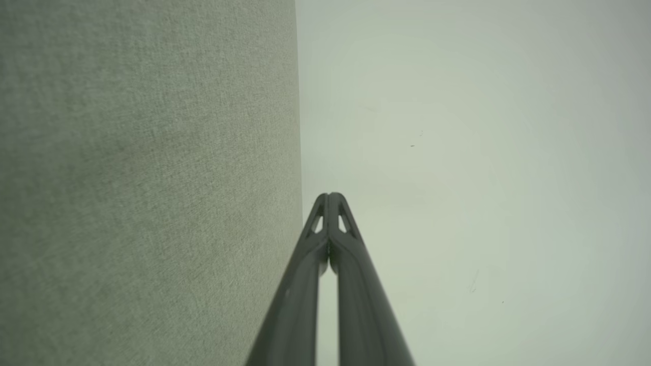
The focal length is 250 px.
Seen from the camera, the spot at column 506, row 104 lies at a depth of 417 millimetres.
